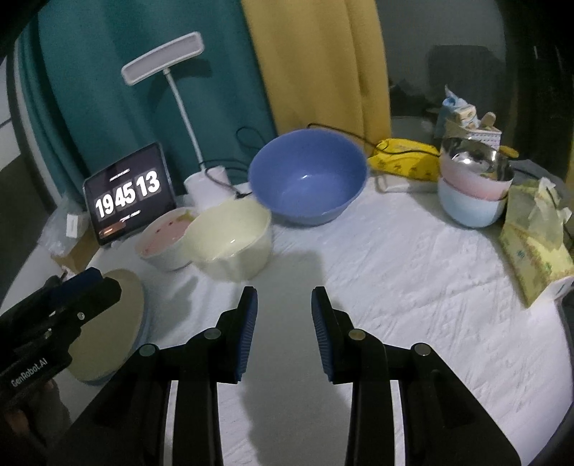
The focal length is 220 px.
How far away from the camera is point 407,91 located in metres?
0.483

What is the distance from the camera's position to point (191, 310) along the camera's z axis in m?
0.253

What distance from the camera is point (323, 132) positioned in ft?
1.028

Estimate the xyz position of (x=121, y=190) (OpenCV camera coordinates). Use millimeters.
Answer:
(-372, -101, 400)

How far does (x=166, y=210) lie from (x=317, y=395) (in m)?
0.438

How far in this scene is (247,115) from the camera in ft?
1.301

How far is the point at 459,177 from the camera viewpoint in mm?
198

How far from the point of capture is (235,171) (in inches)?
18.10

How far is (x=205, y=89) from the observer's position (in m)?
0.336

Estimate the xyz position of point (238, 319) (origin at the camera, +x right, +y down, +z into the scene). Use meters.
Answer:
(-0.020, 0.036, 0.089)

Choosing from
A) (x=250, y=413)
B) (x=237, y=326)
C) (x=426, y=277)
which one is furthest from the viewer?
(x=426, y=277)

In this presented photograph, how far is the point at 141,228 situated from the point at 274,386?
0.433 metres

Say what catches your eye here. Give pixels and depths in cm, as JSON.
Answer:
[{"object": "tablet clock", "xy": [131, 194], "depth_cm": 40.7}, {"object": "pink bowl", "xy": [163, 235], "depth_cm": 34.9}, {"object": "large blue bowl", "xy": [309, 176], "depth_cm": 34.8}, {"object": "cream bowl", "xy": [230, 244], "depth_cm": 32.8}, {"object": "white desk lamp", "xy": [179, 100], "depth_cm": 31.7}]

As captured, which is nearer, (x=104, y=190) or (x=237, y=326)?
(x=237, y=326)

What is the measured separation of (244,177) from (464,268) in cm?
44.4

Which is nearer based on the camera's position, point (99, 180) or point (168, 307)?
point (168, 307)

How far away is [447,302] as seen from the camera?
0.180m

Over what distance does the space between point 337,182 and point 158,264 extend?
0.295m
